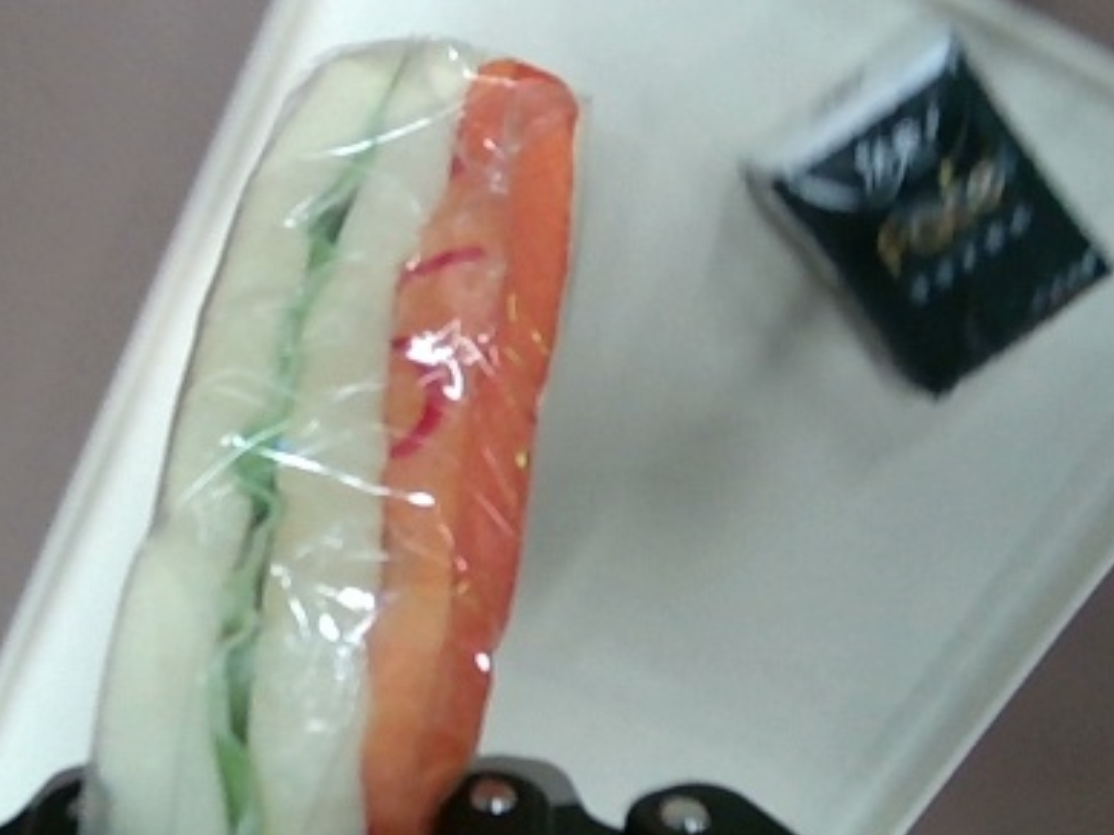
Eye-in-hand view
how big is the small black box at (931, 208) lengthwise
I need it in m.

0.074 meters.

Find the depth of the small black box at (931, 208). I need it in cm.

25.7 centimeters.

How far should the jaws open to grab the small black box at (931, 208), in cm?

5.2 centimeters.

